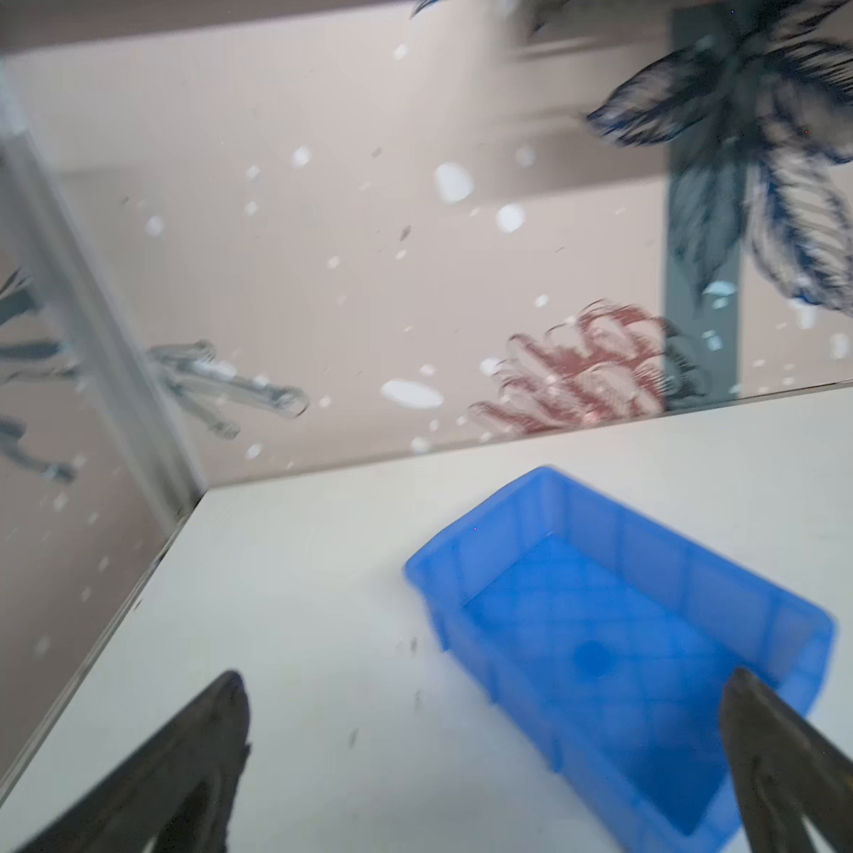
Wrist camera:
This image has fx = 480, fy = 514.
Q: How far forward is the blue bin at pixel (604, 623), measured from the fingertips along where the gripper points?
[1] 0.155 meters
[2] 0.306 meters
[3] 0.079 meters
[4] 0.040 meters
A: [1] 0.155 meters
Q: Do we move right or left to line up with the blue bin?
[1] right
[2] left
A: [1] right
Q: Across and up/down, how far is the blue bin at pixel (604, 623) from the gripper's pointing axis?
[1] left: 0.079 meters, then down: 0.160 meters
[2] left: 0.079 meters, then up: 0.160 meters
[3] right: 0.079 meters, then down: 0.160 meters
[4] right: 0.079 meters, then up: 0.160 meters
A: [3] right: 0.079 meters, then down: 0.160 meters
